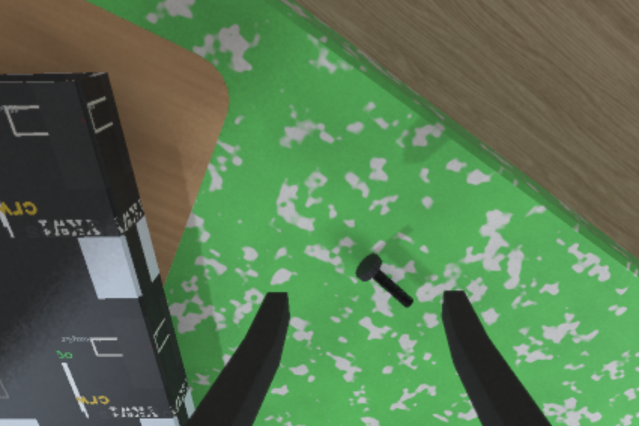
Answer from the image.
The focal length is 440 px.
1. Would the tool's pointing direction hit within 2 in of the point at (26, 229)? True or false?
false
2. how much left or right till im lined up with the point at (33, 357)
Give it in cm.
left 11.1
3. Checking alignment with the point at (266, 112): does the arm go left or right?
left
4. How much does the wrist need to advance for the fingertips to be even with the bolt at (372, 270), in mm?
20
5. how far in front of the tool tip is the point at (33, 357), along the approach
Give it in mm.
15
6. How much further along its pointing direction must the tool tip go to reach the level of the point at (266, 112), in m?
0.028
